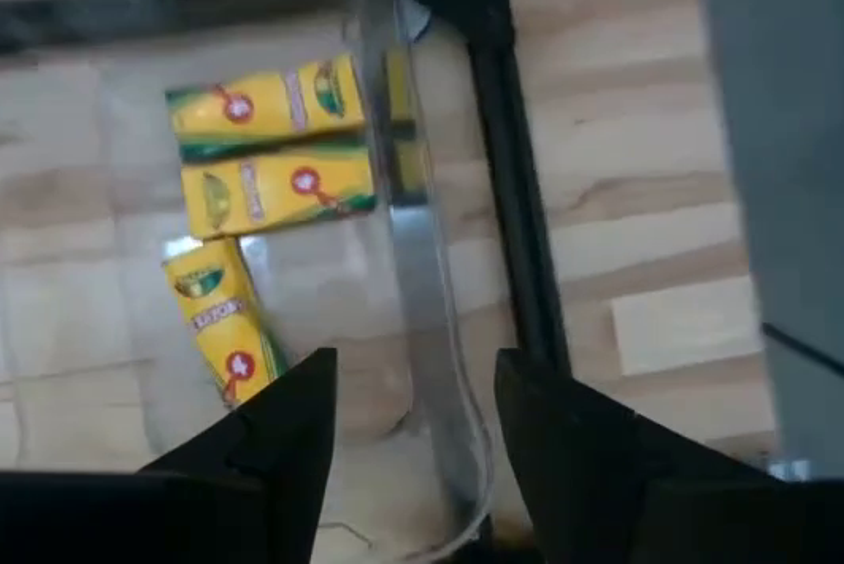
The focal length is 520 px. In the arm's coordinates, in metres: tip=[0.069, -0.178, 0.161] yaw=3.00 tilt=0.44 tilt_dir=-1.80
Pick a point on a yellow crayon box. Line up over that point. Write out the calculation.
Yellow crayon box: pixel (203, 264)
Going straight down, the gripper lands at: (376, 342)
Offset right in the image ≈ -0.091 m
Offset up in the image ≈ 0.041 m
Image right, in the arm's axes = (cos(yaw), sin(yaw)) = (cos(3.00), sin(3.00)) = (-0.990, 0.141)
Image up, in the arm's axes = (-sin(yaw), cos(yaw)) = (-0.141, -0.990)
Move = offset right · image right + offset up · image up = -0.091 · (-0.990, 0.141) + 0.041 · (-0.141, -0.990) = (0.084, -0.053) m
Target = tip + move = (0.069, -0.178) + (0.084, -0.053) = (0.153, -0.231) m
Length of the move = √(0.084² + (-0.053)²) = 0.099 m
Lined up to begin with (within 0.02 m)? 0.099 ≥ 0.02, so no
